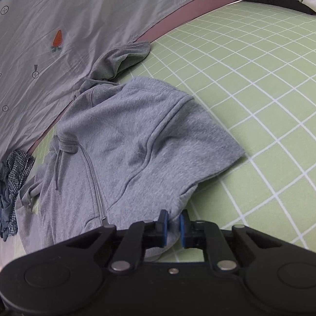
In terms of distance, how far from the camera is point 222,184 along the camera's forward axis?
174 millimetres

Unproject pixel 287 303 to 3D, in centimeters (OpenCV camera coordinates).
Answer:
(3.4, 4.0, 2.8)

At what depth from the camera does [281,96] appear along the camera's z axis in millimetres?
179

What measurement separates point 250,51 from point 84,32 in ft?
1.501

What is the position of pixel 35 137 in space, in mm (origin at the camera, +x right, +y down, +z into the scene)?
(-494, -90, 607)

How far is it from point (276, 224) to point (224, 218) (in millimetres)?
49

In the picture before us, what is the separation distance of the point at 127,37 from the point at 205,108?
424 mm

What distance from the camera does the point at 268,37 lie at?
9.62 inches

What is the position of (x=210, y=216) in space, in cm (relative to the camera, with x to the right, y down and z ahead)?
(5.0, 5.7, 16.5)

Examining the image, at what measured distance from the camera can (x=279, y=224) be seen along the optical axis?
0.409 ft

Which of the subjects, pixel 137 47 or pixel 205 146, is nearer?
pixel 205 146

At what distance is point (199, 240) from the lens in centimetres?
8.7

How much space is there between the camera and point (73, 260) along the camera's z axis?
5.4 centimetres

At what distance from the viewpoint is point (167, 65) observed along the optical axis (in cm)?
35.1

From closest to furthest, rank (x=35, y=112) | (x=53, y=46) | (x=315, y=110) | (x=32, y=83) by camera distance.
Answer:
(x=315, y=110)
(x=53, y=46)
(x=32, y=83)
(x=35, y=112)

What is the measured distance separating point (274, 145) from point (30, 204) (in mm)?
549

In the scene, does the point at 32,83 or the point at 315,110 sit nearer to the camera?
the point at 315,110

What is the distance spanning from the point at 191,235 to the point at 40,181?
0.463 metres

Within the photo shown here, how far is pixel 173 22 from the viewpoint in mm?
458

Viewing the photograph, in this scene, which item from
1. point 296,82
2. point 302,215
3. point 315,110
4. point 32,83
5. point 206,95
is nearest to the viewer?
point 302,215

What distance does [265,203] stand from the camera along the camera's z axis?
0.141 m

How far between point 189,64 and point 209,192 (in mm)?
253

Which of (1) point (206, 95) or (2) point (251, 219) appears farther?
(1) point (206, 95)
